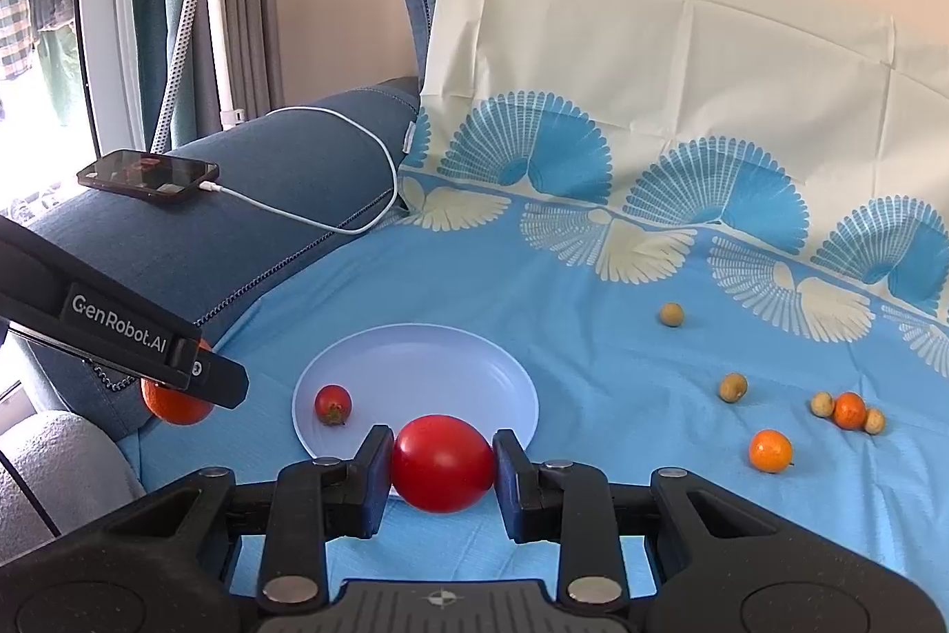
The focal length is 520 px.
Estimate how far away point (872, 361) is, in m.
0.459
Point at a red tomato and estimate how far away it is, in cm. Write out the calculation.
Pixel: (442, 464)
Opposite edges: (442, 415), (442, 513)
Size in the image = 513 - 415 = 98 px
Real size: about 2.5 cm
Depth = focal length * real size / size in the image = 520 * 2.5 / 98 = 13.3 cm
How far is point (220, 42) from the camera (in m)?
0.785
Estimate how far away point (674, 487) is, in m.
0.085
